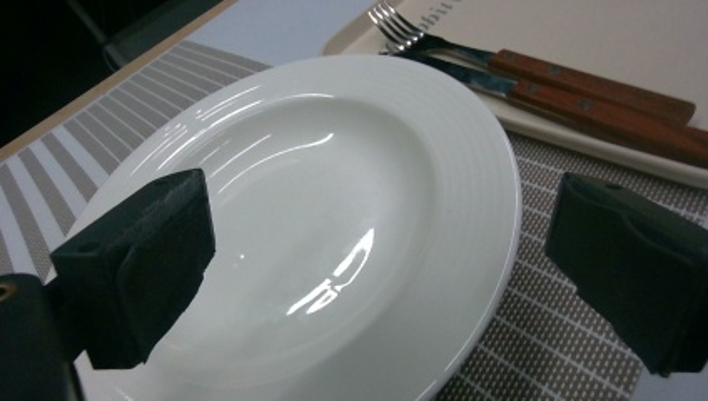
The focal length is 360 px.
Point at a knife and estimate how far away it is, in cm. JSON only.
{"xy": [620, 126], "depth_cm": 15.7}
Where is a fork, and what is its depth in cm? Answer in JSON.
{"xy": [508, 62], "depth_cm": 20.4}
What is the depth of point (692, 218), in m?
0.14
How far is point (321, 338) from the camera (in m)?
0.14
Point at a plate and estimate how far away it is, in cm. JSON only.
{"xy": [349, 149], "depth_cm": 19.8}
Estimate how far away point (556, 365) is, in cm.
12.0
